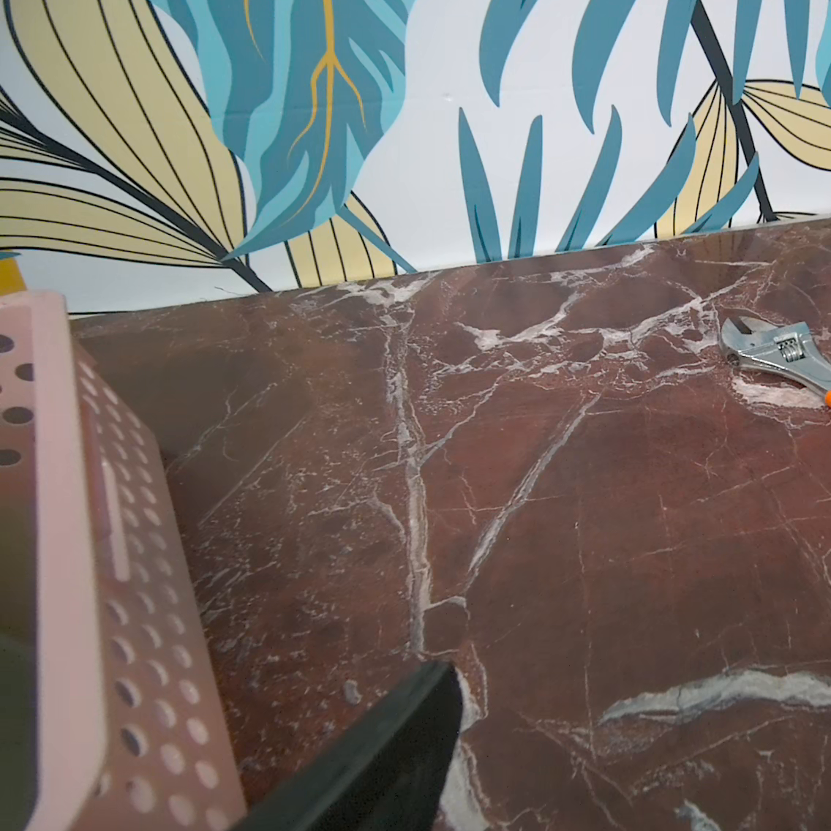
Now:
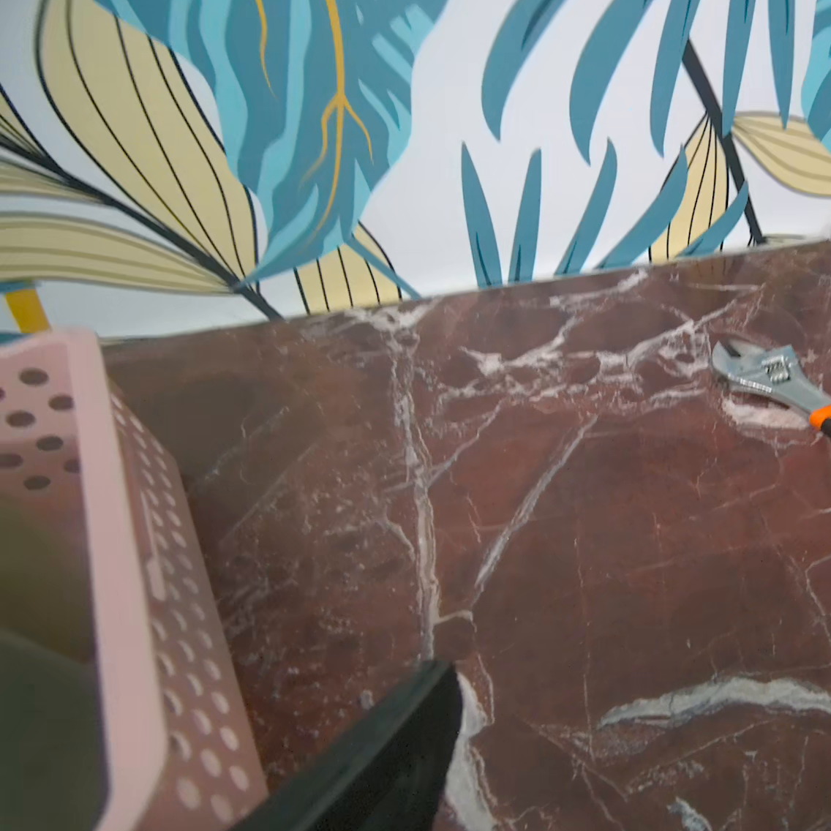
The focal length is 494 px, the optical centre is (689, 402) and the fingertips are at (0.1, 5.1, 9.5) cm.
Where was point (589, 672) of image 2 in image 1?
[591, 663]
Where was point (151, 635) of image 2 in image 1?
[104, 617]
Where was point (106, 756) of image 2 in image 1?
[38, 751]
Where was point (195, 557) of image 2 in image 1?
[171, 537]
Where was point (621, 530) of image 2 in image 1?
[625, 513]
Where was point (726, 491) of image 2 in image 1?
[737, 473]
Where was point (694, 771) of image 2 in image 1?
[704, 771]
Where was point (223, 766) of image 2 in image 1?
[187, 763]
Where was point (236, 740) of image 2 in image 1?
[206, 733]
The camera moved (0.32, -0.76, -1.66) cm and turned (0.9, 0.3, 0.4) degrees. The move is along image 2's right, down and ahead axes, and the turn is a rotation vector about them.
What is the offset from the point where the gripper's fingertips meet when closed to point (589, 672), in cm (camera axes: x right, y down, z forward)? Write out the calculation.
Match in image 1: (591, 663)
Lens distortion: small
With the camera's turn undone = (591, 663) rotated by (-0.9, -0.3, -0.4) degrees = (589, 674)
Shift in y = 674 - 672 = 2 px, too small to triangulate
Estimated depth ≈ 20.7 cm
Right of the camera ≈ -4.2 cm
Down from the camera ≈ 10.6 cm
Offset = (right, down, depth) - fingertips = (-4.2, 10.6, 20.7) - (0.1, 5.1, 9.5) = (-4.3, 5.5, 11.2) cm
Would closing now pinch that exact spot? no
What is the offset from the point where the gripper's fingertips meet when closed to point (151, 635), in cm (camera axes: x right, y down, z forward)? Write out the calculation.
Match in image 1: (104, 617)
Lens distortion: small
With the camera's turn undone = (104, 617) rotated by (-0.9, -0.3, -0.4) degrees = (95, 632)
Shift in x = 95 - 151 = -56 px
Pixels from centre = 95 - 689 = -594 px
Depth = (focal length · move right - pixels from centre · move ahead) / shift = (494 · 0.32 - (-594) · (-1.66)) / (-56) = (158.08 - 986.04) / (-56) = -827.96 / (-56) = 14.8 cm
Right of the camera ≈ -16.2 cm
Down from the camera ≈ 6.6 cm
Offset = (right, down, depth) - fingertips = (-16.2, 6.6, 14.8) - (0.1, 5.1, 9.5) = (-16.3, 1.5, 5.3) cm
Would closing now pinch that exact spot? no
